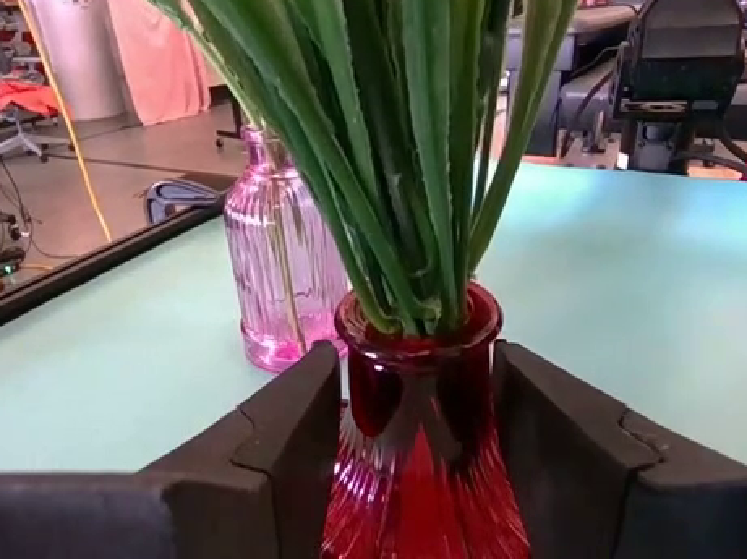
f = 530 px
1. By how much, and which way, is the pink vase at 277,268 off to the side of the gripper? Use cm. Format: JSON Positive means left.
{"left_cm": 5.5}
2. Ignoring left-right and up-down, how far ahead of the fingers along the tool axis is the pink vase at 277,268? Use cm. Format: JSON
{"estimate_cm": 14.7}
